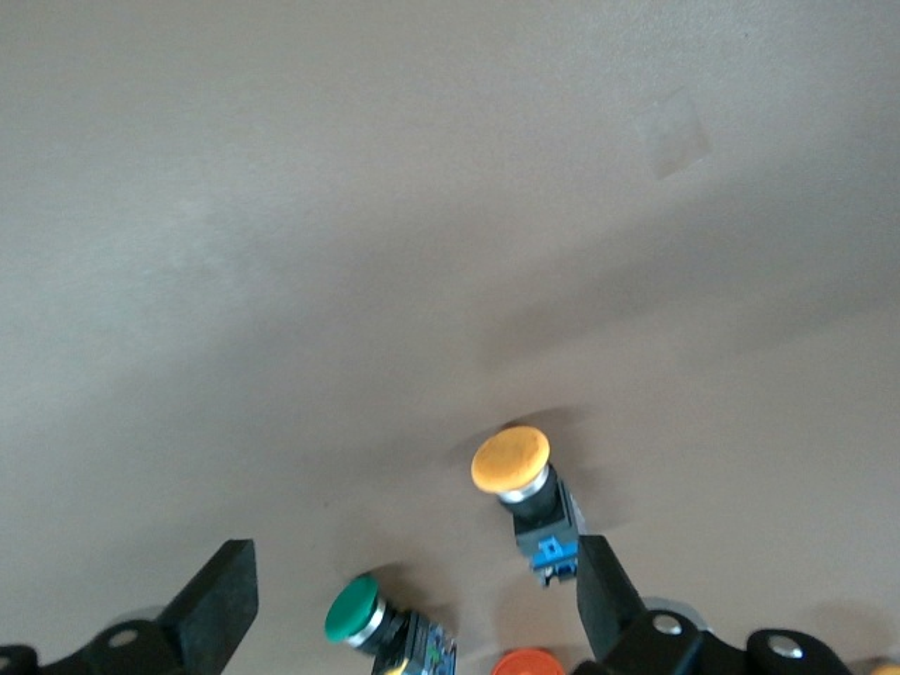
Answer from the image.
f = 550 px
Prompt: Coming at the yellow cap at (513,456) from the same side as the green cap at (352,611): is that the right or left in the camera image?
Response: left

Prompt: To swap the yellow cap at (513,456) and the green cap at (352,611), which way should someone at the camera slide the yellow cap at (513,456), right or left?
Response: left

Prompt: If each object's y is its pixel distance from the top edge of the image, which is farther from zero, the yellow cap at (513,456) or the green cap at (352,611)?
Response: the green cap

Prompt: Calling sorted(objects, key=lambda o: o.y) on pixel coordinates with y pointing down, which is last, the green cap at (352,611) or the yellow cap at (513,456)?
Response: the green cap

